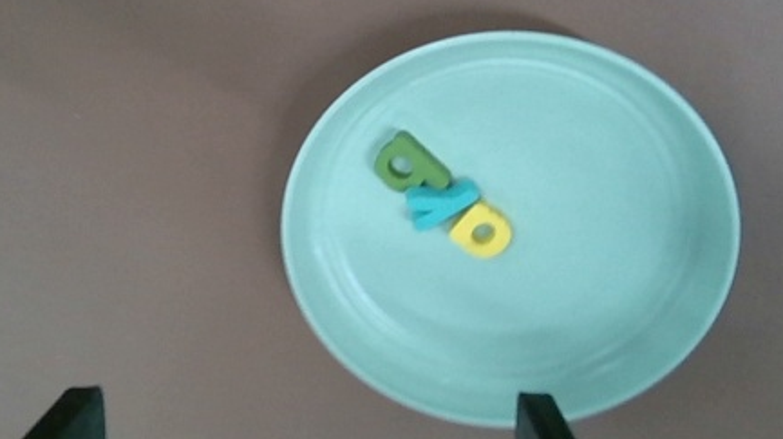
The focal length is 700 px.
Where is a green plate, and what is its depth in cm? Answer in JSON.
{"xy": [594, 313], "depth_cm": 33.7}
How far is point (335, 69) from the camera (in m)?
0.32
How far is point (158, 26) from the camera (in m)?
0.32
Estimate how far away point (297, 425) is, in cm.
39.9
